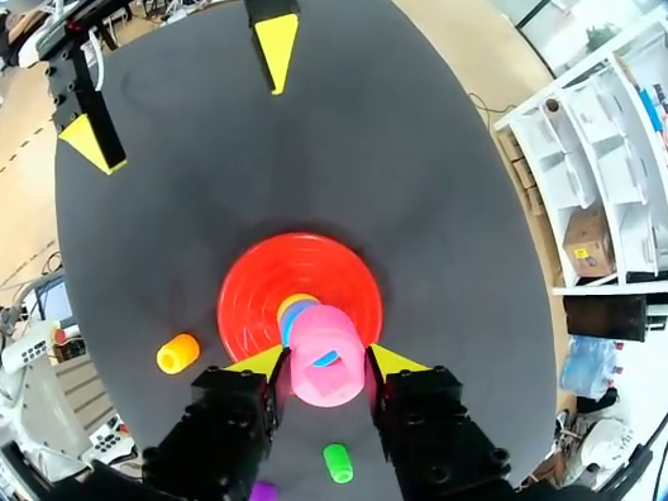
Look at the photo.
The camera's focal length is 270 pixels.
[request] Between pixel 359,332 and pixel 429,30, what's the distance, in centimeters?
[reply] Straight line: 203.1 cm.
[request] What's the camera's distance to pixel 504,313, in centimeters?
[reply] 33.6 cm, roughly.
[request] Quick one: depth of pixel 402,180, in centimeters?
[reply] Approximately 32.1 cm.
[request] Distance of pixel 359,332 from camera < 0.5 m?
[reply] yes
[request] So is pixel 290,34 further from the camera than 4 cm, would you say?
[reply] yes
